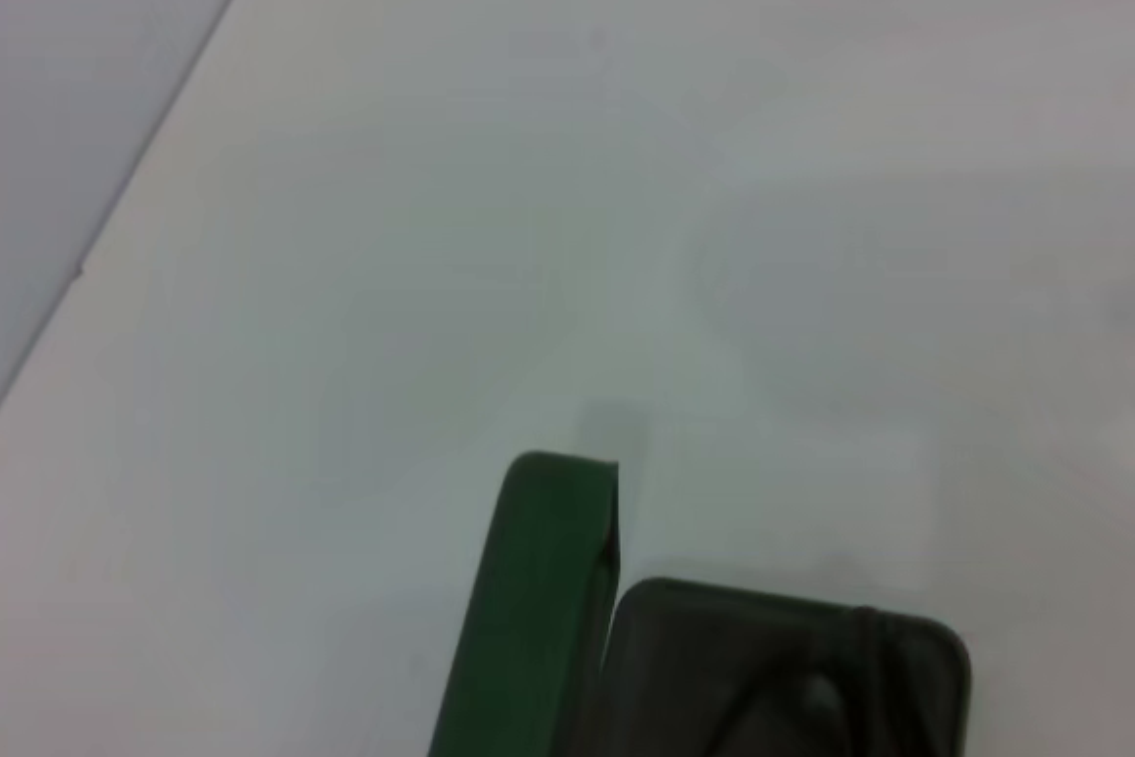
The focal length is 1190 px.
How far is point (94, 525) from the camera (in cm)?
30.7
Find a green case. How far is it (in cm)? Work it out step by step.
Location: (544, 587)
Edges: (452, 666), (578, 700)
Size in the image = √((578 − 452)² + (700 − 666)²) = 131 px
Actual size ≈ 1.9 cm
Distance from the camera = focal length × actual size ÷ size in the image = 1190 × 1.9 ÷ 131 = 17.3 cm
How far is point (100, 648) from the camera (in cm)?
29.1
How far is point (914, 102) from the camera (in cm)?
27.4
